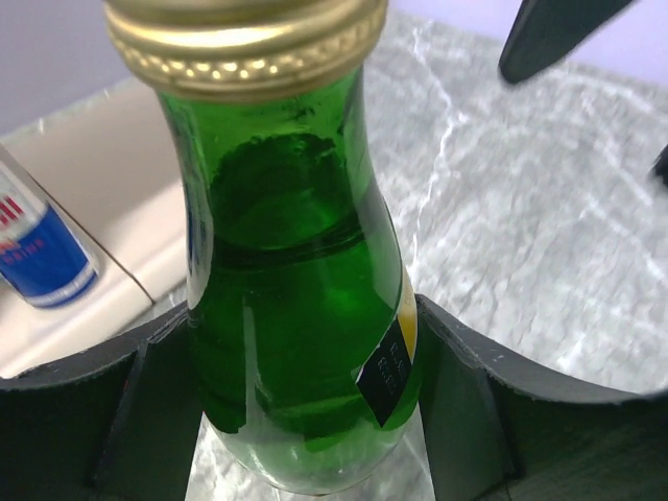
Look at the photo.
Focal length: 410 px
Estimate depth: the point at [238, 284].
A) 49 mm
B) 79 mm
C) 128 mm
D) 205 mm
B) 79 mm
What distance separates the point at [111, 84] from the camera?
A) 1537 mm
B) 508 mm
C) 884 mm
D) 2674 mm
B) 508 mm
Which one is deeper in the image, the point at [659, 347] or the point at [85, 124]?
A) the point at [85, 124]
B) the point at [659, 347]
A) the point at [85, 124]
